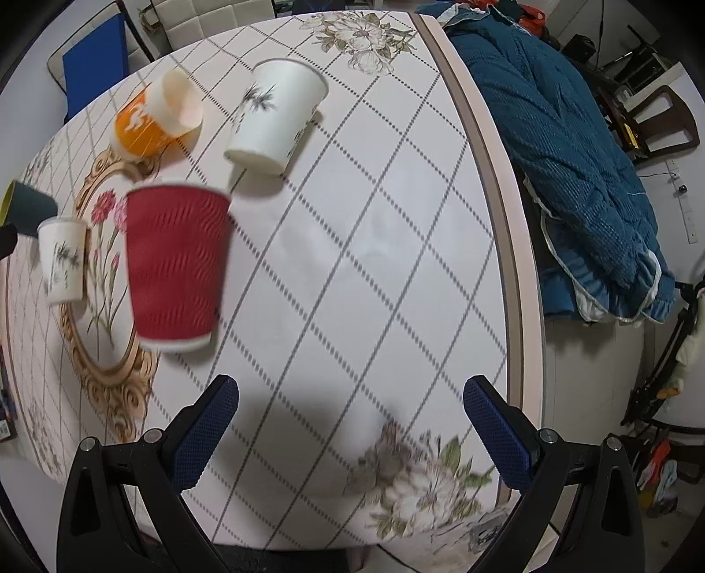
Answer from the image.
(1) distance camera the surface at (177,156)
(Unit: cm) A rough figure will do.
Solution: 21
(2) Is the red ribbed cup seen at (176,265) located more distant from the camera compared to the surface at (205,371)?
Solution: no
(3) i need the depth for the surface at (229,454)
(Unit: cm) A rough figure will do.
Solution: 20
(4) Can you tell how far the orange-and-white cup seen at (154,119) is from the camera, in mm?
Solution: 154
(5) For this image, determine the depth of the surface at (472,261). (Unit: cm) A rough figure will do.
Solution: 22
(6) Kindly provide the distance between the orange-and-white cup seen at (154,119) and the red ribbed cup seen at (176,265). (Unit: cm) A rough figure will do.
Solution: 15
